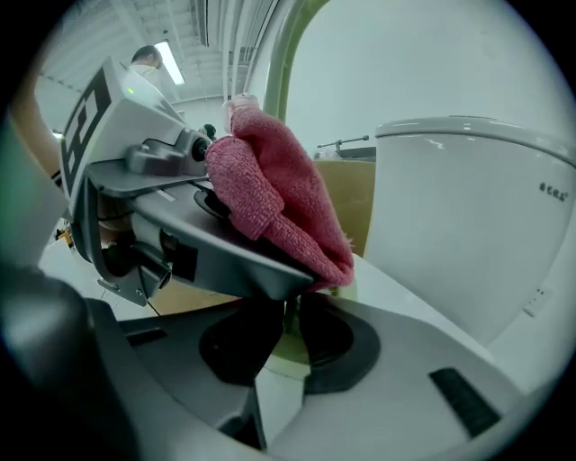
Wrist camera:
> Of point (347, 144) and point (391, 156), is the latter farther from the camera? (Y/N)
N
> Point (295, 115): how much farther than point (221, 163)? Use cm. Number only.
84.5
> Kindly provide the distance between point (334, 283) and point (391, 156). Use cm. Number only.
26.7
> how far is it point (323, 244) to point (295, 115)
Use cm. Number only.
124.8
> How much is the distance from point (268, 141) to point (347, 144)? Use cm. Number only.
65.8
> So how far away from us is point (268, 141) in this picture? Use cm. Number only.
7.3
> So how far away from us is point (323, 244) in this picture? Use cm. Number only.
8.7
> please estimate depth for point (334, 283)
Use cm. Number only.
8.6
